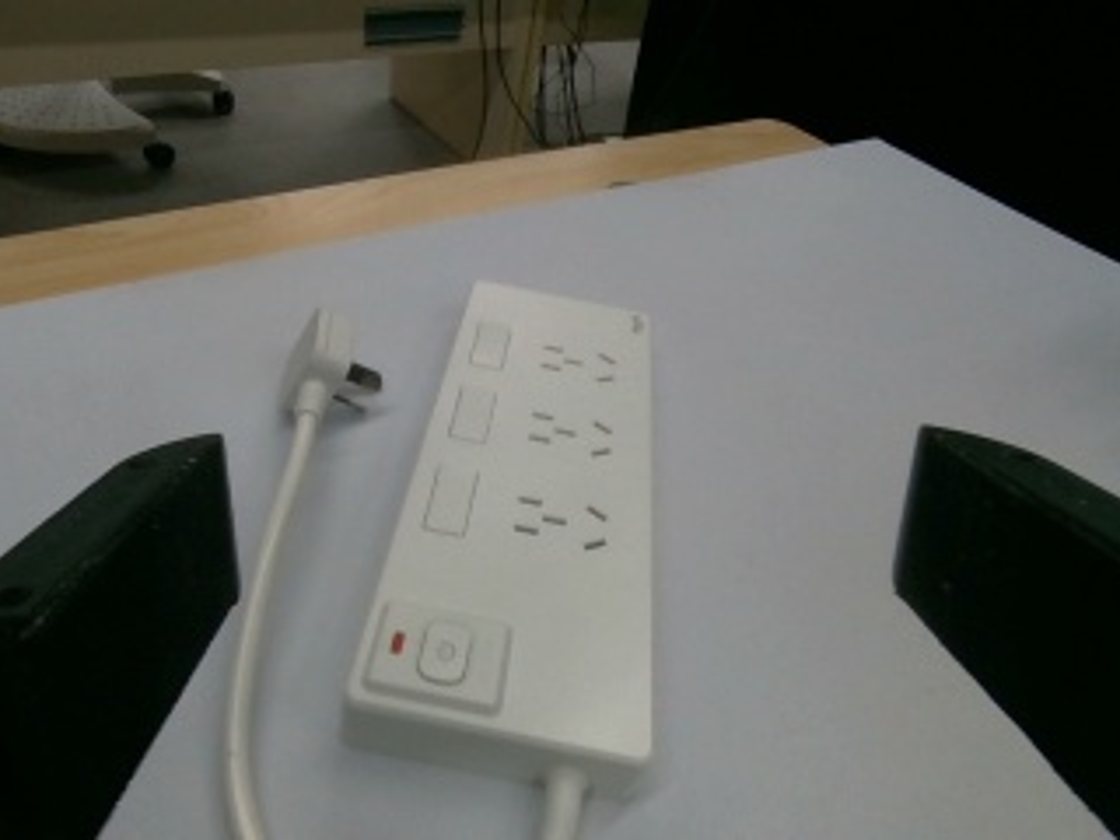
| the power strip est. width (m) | 0.082 |
